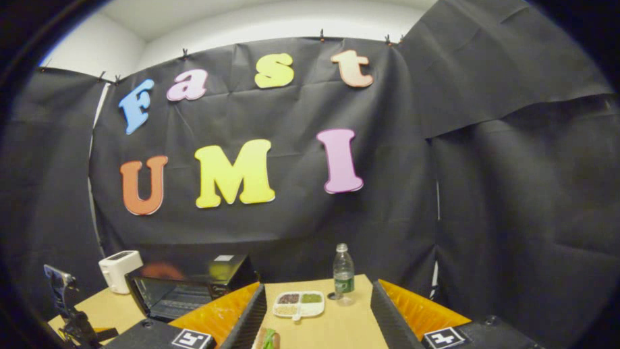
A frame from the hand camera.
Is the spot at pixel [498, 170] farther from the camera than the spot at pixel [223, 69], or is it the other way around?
The spot at pixel [223, 69].
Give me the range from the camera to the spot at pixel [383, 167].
Approximately 90.4 cm.
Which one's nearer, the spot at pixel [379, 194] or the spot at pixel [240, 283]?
The spot at pixel [240, 283].
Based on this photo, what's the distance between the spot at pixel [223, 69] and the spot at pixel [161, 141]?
Approximately 51.1 cm.
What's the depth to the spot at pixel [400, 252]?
Approximately 84.7 cm.
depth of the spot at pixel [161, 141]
Approximately 85.8 cm.
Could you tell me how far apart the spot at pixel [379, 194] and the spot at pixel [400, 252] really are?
Approximately 31.2 cm.
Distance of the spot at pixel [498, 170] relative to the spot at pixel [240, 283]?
Approximately 85.4 cm.
